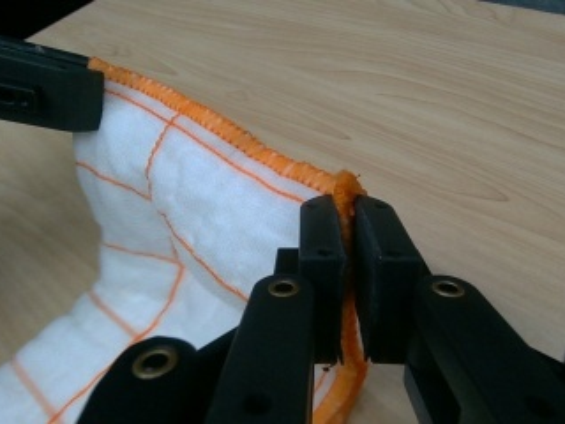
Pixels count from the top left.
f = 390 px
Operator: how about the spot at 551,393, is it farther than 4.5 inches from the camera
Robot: no
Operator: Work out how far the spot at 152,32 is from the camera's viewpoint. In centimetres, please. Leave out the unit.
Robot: 39.6
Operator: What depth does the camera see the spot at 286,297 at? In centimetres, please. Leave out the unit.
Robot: 6.7
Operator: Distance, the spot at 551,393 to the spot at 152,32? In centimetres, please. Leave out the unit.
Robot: 43.8
